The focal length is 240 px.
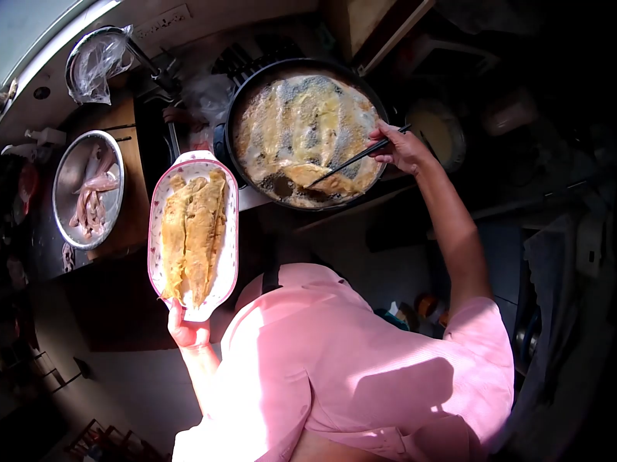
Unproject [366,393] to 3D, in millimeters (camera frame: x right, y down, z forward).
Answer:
(61, 152, 183)

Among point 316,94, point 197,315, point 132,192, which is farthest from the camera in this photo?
point 132,192

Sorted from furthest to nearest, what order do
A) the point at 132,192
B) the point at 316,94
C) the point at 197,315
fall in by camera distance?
the point at 132,192, the point at 316,94, the point at 197,315

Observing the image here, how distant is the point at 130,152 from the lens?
0.55m

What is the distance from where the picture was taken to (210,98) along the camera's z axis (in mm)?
574

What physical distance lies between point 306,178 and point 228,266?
23.7 centimetres

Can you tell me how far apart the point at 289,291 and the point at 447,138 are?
2.180 ft

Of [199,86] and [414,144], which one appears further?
[199,86]

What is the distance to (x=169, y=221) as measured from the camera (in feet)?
1.22

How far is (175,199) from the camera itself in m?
0.38

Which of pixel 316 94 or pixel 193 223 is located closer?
pixel 193 223

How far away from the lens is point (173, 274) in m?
0.36

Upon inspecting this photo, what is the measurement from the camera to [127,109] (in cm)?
52.8

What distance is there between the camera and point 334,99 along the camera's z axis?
525 millimetres

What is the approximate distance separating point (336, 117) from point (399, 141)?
200 millimetres

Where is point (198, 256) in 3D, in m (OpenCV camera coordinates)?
(-0.187, 0.045, 0.373)

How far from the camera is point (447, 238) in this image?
0.37 metres

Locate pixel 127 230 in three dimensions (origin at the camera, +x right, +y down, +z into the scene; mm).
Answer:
(-564, -2, 585)

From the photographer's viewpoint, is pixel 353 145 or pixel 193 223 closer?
pixel 193 223

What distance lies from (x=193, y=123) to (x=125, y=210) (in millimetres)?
362

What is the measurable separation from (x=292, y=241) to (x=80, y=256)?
3.075ft

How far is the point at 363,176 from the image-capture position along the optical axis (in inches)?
21.40

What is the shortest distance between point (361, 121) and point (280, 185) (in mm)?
261
